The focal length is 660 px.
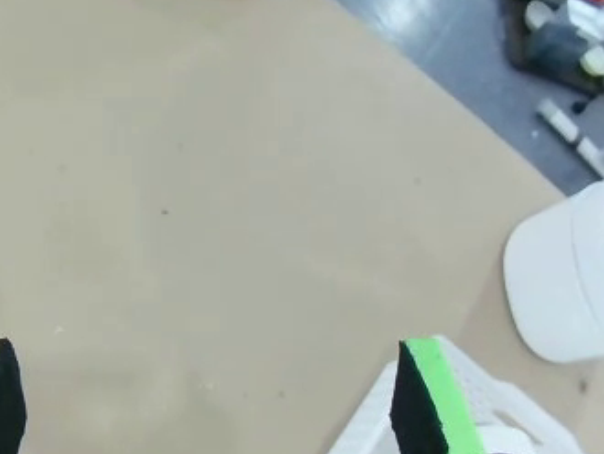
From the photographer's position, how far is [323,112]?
0.534 metres

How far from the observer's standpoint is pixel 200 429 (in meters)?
0.434

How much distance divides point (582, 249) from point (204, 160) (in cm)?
28.7

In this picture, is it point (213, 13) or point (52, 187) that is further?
point (213, 13)

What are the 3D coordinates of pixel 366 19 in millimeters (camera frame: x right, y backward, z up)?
(183, -1725, 555)

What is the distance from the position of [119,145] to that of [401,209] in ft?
0.748

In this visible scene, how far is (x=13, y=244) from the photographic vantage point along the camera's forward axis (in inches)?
16.63

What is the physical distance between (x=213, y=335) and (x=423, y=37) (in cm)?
150.5

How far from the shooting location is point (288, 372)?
1.527 feet

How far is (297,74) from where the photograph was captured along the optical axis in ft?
1.760

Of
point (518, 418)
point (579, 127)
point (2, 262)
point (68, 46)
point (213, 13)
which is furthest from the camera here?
point (579, 127)

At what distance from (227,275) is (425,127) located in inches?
8.75

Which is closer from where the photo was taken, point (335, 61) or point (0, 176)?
point (0, 176)

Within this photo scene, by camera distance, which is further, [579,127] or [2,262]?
[579,127]

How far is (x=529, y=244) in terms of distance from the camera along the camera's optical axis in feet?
1.711

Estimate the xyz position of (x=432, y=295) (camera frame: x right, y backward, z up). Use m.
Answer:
(0.105, -0.523, -0.055)

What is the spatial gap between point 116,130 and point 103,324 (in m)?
0.143

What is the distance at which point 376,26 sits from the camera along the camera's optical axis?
1.729 metres

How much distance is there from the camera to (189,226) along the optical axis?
46.9 cm

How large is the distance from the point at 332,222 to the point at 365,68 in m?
0.146

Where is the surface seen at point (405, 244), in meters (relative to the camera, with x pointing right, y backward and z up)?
(0.083, -0.526, -0.014)

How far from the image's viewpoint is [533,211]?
1.909 feet

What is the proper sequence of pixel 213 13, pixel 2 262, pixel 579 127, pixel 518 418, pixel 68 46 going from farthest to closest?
pixel 579 127
pixel 213 13
pixel 68 46
pixel 518 418
pixel 2 262
